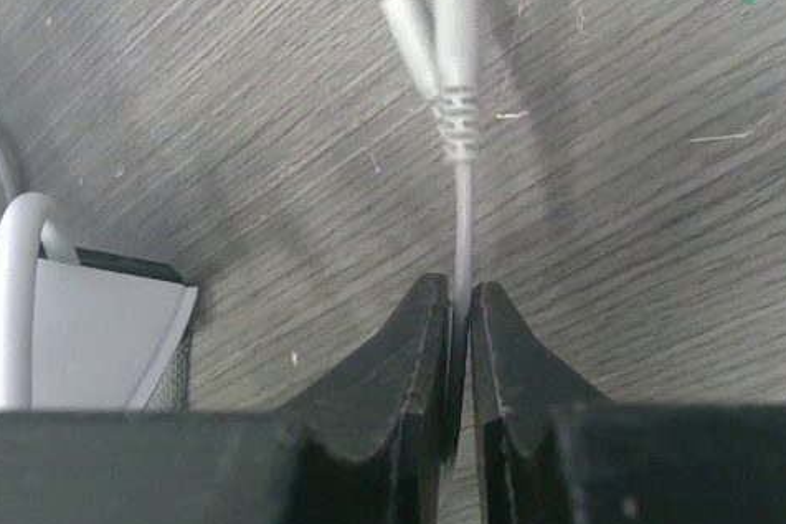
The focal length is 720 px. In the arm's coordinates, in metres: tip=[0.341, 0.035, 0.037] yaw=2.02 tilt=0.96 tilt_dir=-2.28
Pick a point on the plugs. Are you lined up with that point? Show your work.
Plugs: at (453, 10)
Where the gripper would land if lowered straight down: (455, 296)
Error right in the picture: about -0.002 m
Error up in the picture: about 0.061 m
Picture right, in the arm's axes = (cos(yaw), sin(yaw)) = (cos(2.02), sin(2.02)) = (-0.434, 0.901)
Picture up, in the arm's axes = (-sin(yaw), cos(yaw)) = (-0.901, -0.434)
Move = error right * picture right + error up * picture up = -0.002 * (-0.434, 0.901) + 0.061 * (-0.901, -0.434) = (-0.054, -0.028) m
New position = tip + move = (0.341, 0.035) + (-0.054, -0.028) = (0.287, 0.007) m
Length of the move = sqrt((-0.054)^2 + (-0.028)^2) = 0.061 m
Lined up (within 0.02 m)? 0.061 >= 0.02, so no
